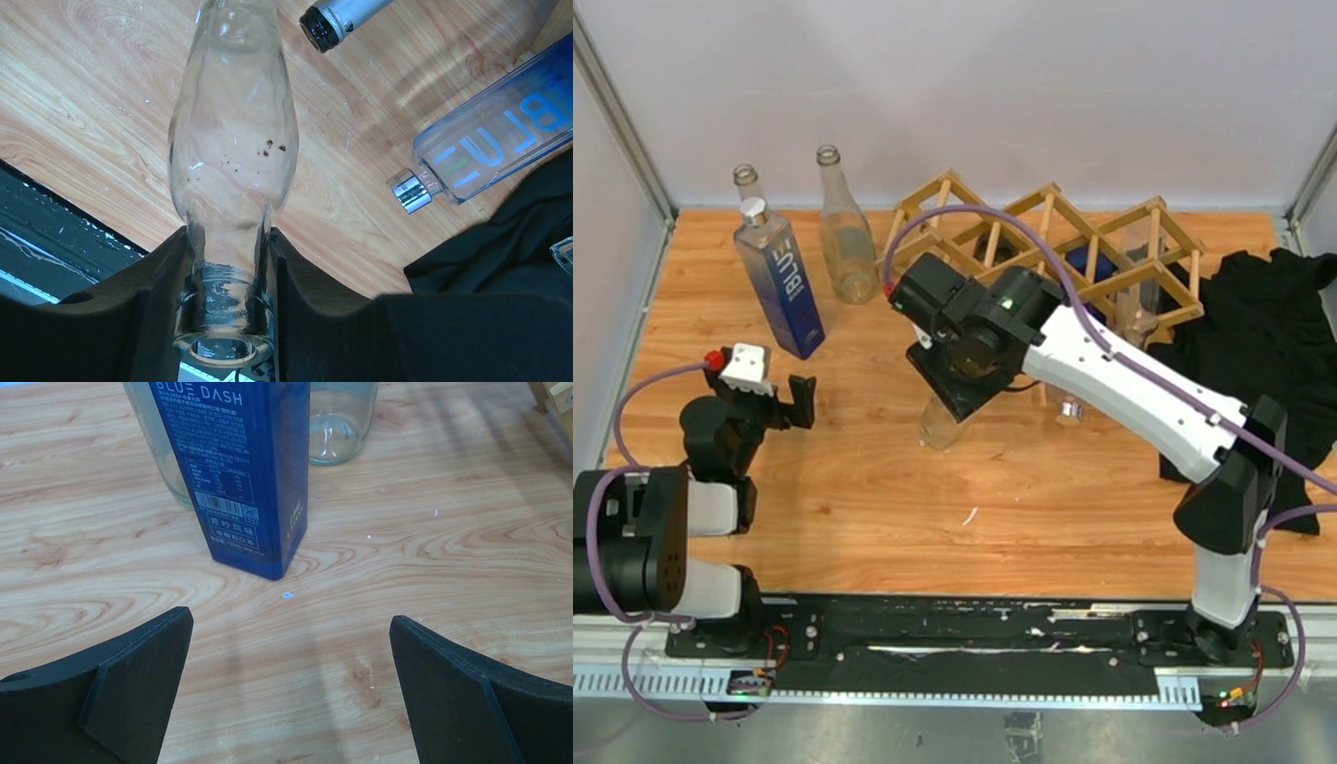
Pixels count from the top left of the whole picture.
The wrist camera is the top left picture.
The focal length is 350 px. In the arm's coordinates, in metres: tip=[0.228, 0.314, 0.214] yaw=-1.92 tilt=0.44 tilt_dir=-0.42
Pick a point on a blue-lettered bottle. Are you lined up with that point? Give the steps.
Blue-lettered bottle: pixel (500, 141)
Where the gripper would land: (229, 232)
Offset right in the picture ≈ 0.206 m
Offset up in the picture ≈ 0.002 m
Picture right, in the arm's axes = (cos(yaw), sin(yaw)) = (cos(-1.92), sin(-1.92)) = (-0.342, -0.940)
Picture up, in the arm's axes = (-sin(yaw), cos(yaw)) = (0.940, -0.342)
Move = offset right × picture right + offset up × picture up = 0.206 × (-0.342, -0.940) + 0.002 × (0.940, -0.342) = (-0.069, -0.194) m
Target = tip + move = (0.228, 0.314) + (-0.069, -0.194) = (0.159, 0.120) m
Length of the move = √((-0.069)² + (-0.194)²) = 0.206 m
Lined up (within 0.02 m)? 0.206 ≥ 0.02, so no
